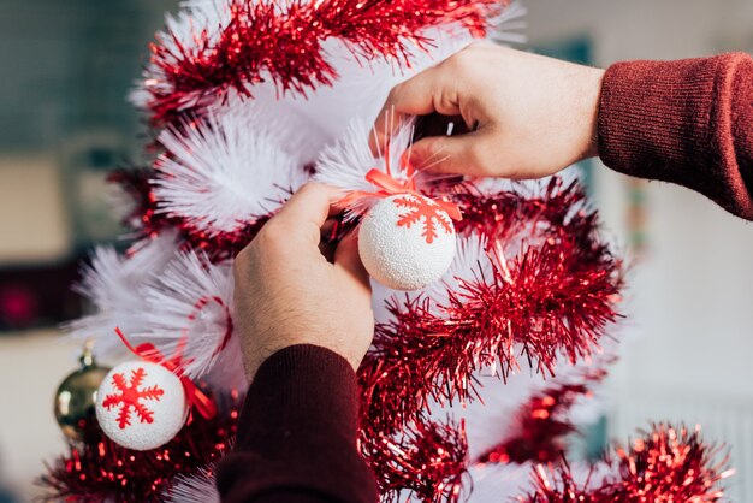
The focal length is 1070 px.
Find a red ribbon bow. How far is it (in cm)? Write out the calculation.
Location: (396, 188)
Edge pixels: (348, 194), (458, 206)
Span in pixels = √((458 - 348)² + (206 - 194)²) = 111 px
Actual span ≈ 7.4 cm
Distance = focal length × actual span / span in pixels = 1070 × 7.4 / 111 = 71.3 cm
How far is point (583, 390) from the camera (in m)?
0.892
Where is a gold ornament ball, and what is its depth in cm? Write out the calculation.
Location: (79, 397)
Edge pixels: (69, 437), (89, 344)
Span in pixels = √((89 - 69)² + (437 - 344)²) = 95 px
Actual span ≈ 7.5 cm
Distance = focal length × actual span / span in pixels = 1070 × 7.5 / 95 = 84.5 cm
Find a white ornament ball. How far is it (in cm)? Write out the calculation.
Location: (407, 242)
Edge pixels: (359, 248), (454, 236)
Span in pixels = √((454 - 359)² + (248 - 236)²) = 96 px
Actual span ≈ 6.0 cm
Distance = focal length × actual span / span in pixels = 1070 × 6.0 / 96 = 66.9 cm
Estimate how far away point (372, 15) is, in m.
0.725
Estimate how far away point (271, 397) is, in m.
0.652
